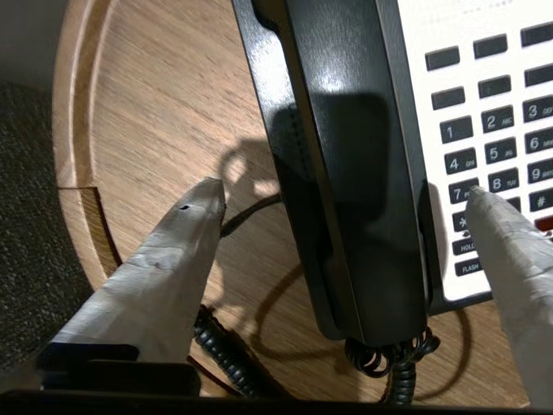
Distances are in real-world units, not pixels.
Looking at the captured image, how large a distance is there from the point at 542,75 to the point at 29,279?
0.398m

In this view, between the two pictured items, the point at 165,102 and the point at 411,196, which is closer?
the point at 411,196

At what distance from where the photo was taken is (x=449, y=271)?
0.186m

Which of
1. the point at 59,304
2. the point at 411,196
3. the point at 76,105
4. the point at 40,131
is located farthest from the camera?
the point at 40,131

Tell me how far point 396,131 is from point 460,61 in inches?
2.06

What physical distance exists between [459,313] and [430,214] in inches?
3.76

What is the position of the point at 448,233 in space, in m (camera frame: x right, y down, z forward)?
(0.086, 0.013, 0.180)

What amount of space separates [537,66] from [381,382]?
208 mm

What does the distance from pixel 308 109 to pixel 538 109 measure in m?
0.112

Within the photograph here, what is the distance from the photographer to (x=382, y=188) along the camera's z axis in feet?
0.489

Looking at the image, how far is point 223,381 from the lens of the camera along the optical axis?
24.7 cm

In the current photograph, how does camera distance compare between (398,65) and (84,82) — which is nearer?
(398,65)

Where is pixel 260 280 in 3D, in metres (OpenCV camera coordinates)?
(-0.009, 0.047, 0.239)

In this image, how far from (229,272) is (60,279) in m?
0.222

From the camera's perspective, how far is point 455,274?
0.186m

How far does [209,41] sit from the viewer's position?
0.219 m

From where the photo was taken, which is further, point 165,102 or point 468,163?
point 165,102

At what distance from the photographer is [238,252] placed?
23.6 centimetres

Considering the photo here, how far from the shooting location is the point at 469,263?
0.183m

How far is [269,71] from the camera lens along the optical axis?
16.1cm

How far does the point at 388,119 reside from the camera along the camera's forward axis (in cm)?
14.3

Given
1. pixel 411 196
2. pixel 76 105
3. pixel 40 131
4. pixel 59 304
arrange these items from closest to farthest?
1. pixel 411 196
2. pixel 76 105
3. pixel 59 304
4. pixel 40 131

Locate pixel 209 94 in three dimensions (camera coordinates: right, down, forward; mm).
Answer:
(-38, -66, 227)
